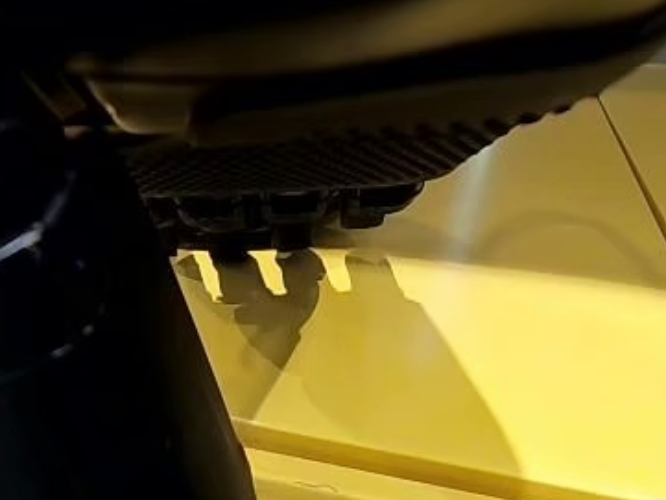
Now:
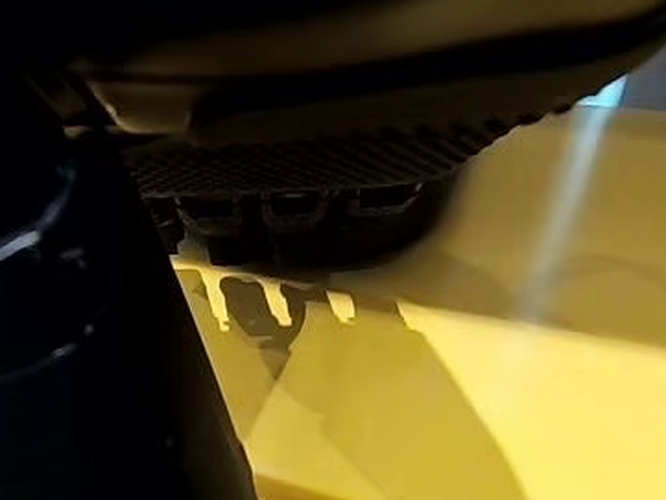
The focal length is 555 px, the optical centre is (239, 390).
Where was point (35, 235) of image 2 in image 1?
on the gripper
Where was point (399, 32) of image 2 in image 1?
on the gripper
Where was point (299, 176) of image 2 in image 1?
on the gripper
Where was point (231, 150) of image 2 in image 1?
on the gripper
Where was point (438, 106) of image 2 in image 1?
on the gripper
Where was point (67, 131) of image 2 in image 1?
on the gripper
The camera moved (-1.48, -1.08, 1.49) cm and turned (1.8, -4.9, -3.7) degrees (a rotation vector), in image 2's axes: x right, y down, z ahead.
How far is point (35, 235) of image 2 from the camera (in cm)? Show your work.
In image 1: it moves with the camera, so can't triangulate
Estimated depth ≈ 5.4 cm
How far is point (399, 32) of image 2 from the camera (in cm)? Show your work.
In image 1: it moves with the camera, so can't triangulate
Estimated depth ≈ 5.0 cm
